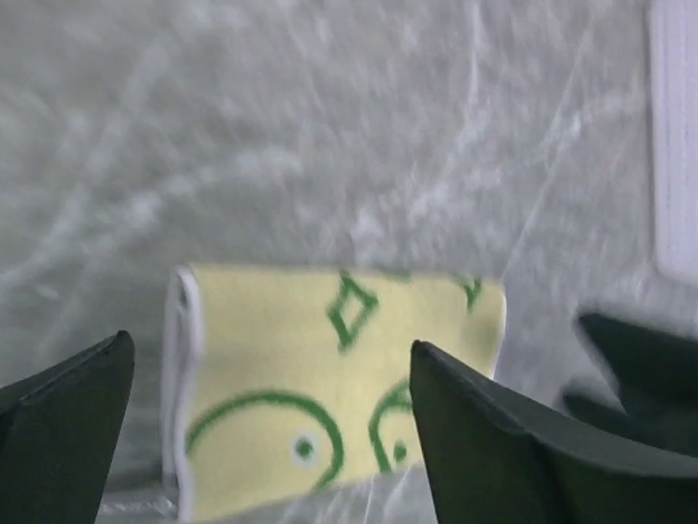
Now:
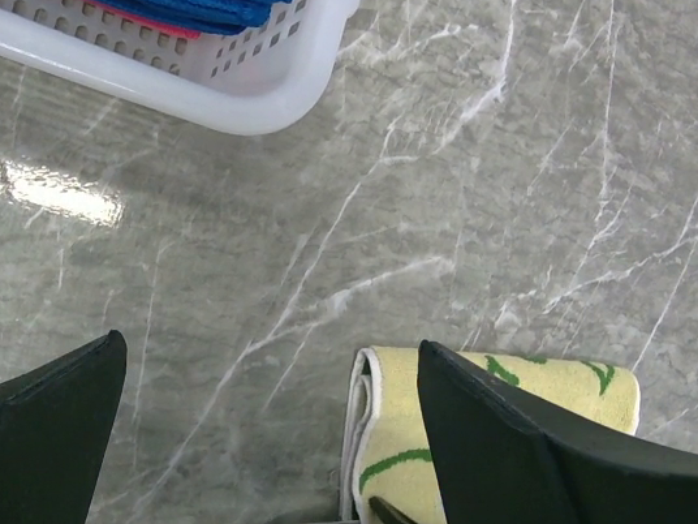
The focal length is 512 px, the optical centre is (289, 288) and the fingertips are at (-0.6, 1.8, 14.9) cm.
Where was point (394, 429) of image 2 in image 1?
[224, 369]
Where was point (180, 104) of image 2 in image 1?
out of view
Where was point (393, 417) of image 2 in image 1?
[221, 355]
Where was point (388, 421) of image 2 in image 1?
[215, 359]
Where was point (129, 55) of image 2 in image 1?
out of view
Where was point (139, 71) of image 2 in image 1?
out of view
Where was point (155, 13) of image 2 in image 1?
out of view
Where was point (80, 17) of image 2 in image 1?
out of view
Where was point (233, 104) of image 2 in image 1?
out of view
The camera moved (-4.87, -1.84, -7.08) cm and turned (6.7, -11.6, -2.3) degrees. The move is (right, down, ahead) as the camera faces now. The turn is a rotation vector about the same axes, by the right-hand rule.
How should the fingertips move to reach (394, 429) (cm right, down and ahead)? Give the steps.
In image 1: (224, 369)
Lens distortion: small
Without the rotation = (224, 369) rotated by (-6.7, 11.6, 2.3) degrees = (323, 431)
Shift in x = 323 - 394 = -71 px
Pixels from centre = 323 - 289 = 34 px
Depth = (focal length · move right - pixels from centre · move ahead) / shift = (512 · (-4.87) - 34 · (-7.08)) / (-71) = (-2493.44 - (-240.72)) / (-71) = -2252.72 / (-71) = 31.7 cm
Right of the camera = (x - centre x) · depth / focal length = (394 - 289) · 31.7 / 512 = 6.5 cm
Down from the camera = (y - centre y) · depth / focal length = (429 - 288) · 31.7 / 512 = 8.7 cm
From the fingertips = (right, down, depth) - fingertips = (6.5, 8.7, 31.7) - (-0.6, 1.8, 14.9) = (7.1, 6.9, 16.8) cm
Between the fingers? no
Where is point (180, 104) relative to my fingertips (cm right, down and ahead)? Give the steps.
In image 1: out of view, so can't triangulate
Depth by eye ≈ 17.2 cm
Right of the camera = (x - centre x) · depth / focal length = (180 - 289) · 17.2 / 512 = -3.7 cm
Down from the camera = (y - centre y) · depth / focal length = (104 - 288) · 17.2 / 512 = -6.2 cm
From the fingertips = (right, down, depth) - fingertips = (-3.7, -6.2, 17.2) - (-0.6, 1.8, 14.9) = (-3.1, -8.0, 2.3) cm
Between the fingers? no
